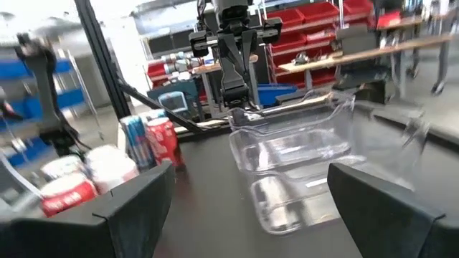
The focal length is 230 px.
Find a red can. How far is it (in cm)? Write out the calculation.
Position in the image: (161, 135)
Edge pixels: (151, 147), (177, 139)
Size in the image = √((177 − 151)² + (147 − 139)²) = 27 px
Actual size ≈ 6.4 cm
Distance from the camera = focal length × actual size / size in the image = 230 × 6.4 / 27 = 54.5 cm
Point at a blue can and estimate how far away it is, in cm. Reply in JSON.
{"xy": [140, 154], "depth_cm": 62.3}
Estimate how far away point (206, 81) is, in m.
2.705
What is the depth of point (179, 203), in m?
0.436
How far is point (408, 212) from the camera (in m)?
0.064
